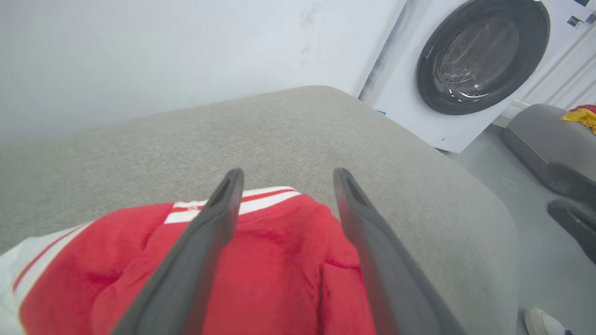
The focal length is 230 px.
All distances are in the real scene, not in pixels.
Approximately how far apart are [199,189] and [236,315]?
0.146 metres

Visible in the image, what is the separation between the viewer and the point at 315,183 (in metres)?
0.281

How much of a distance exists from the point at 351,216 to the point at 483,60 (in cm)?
136.7

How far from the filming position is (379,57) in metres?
1.064

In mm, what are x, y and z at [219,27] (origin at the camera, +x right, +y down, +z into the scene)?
(-161, -279, 469)

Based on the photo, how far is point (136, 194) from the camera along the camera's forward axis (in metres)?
0.209

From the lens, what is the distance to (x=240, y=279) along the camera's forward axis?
12.2 centimetres

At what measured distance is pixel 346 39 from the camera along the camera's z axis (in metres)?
0.792

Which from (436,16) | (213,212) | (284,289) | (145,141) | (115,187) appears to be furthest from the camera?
(436,16)

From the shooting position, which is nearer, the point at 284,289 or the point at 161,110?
the point at 284,289

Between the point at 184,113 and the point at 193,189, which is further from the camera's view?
the point at 184,113

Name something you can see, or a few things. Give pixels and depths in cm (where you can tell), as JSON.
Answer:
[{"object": "shoe", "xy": [542, 323]}, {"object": "garment", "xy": [279, 269], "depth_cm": 13.2}, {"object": "washing machine", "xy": [465, 70], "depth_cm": 106.8}]

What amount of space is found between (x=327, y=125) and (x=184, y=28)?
0.329 meters

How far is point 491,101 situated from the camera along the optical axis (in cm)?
107.3

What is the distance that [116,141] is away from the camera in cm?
25.9

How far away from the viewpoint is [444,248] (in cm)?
27.2

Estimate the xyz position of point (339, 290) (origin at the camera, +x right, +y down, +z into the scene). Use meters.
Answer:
(0.025, 0.074, 0.128)

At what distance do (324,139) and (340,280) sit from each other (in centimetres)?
25.3
